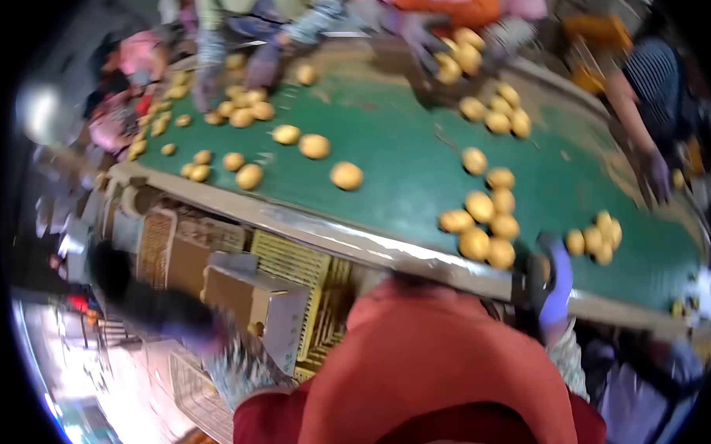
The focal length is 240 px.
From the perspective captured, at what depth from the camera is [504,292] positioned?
0.345 metres

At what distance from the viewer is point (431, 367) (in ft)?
0.645

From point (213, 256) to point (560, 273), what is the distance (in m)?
1.066

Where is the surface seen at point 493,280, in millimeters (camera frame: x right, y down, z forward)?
(236, 100, 353)

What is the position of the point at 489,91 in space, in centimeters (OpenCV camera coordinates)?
(30.7, -31.0, 43.3)

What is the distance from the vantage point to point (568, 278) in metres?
0.238

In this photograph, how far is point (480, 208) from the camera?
38.6 cm

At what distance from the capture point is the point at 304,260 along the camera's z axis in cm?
87.7

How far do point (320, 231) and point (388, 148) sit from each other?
220 millimetres

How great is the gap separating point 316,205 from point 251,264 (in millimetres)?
552

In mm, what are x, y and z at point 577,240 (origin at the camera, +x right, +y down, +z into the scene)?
(458, 35, 334)

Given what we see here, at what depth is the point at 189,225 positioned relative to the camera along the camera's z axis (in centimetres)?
79.1

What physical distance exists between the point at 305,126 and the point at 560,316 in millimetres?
628

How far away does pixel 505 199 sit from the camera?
0.373 meters

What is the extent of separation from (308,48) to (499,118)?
555 mm

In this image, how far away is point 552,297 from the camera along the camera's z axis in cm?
24.0

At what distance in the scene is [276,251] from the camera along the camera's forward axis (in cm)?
90.7
